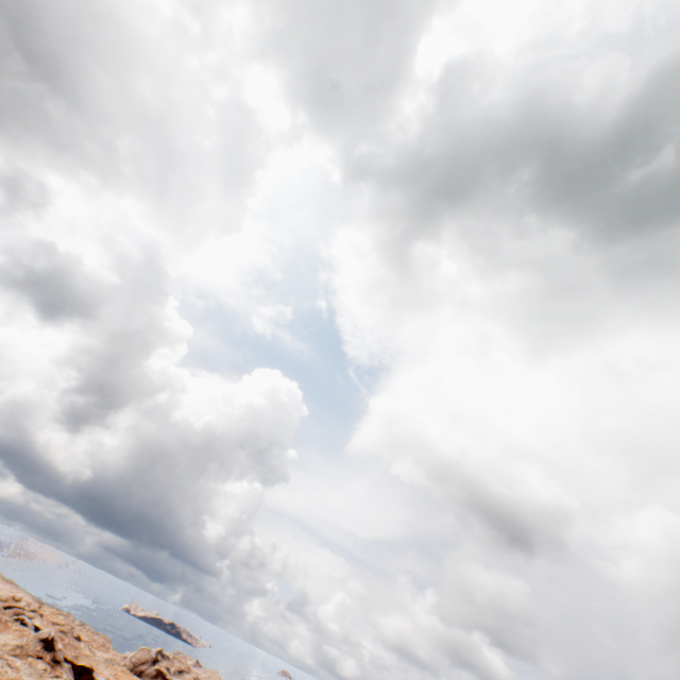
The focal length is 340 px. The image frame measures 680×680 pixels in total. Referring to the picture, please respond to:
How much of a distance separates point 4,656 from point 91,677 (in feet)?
75.7

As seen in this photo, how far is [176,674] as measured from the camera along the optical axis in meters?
78.5

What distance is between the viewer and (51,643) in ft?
156

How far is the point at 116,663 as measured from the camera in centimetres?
7388

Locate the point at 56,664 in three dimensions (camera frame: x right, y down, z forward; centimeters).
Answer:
(-3883, 4451, 4662)

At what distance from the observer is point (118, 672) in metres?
60.9

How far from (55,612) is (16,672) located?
40281 millimetres

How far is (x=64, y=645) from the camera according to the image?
5984 cm

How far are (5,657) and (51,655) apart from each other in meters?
10.4

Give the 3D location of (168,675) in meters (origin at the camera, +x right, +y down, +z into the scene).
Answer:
(-36.75, 71.79, 72.81)

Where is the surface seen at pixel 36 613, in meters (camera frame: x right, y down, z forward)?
(-51.33, 46.29, 57.53)

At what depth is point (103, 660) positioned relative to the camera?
66125 millimetres

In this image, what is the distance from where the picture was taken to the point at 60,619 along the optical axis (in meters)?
64.7

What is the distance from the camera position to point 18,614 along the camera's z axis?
179ft

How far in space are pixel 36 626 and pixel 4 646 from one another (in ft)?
35.2

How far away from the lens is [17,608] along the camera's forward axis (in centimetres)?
5534
